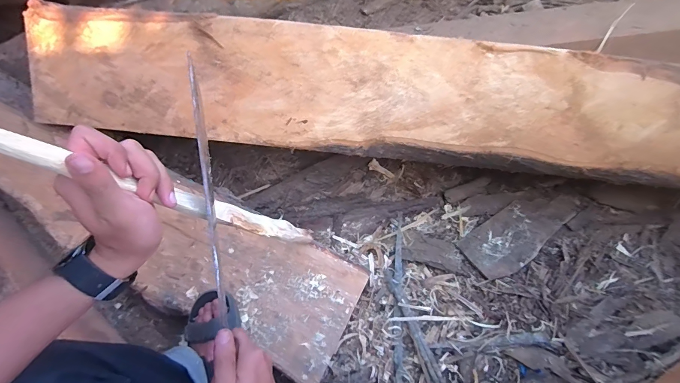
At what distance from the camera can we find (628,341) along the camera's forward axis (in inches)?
31.41

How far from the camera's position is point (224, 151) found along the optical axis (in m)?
1.094

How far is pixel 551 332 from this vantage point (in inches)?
31.69

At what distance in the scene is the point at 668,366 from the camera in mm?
763

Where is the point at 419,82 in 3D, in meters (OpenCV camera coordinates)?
(0.177, -0.244, 0.740)

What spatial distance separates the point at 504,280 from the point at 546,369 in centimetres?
21.3

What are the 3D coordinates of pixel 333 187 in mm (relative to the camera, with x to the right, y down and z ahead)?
(-19, -11, 1012)

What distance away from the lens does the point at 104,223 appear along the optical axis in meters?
0.248

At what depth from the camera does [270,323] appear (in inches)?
27.98

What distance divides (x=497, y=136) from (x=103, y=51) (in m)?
0.924

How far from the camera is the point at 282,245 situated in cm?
74.7

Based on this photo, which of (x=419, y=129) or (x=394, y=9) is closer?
(x=419, y=129)

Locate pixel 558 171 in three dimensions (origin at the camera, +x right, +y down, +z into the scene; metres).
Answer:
(0.523, -0.047, 0.795)

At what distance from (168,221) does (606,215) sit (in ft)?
3.821

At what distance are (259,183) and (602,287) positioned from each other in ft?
3.272

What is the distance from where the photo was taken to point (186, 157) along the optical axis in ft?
3.811

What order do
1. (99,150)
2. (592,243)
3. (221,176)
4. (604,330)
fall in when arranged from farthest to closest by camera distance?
(221,176) → (592,243) → (604,330) → (99,150)

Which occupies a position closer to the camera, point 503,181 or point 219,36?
point 219,36

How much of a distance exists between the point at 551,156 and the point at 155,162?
2.635ft

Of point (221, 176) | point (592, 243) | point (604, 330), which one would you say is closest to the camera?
point (604, 330)

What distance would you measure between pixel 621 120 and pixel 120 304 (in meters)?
1.240

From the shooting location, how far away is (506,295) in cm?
85.3

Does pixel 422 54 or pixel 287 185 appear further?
pixel 287 185
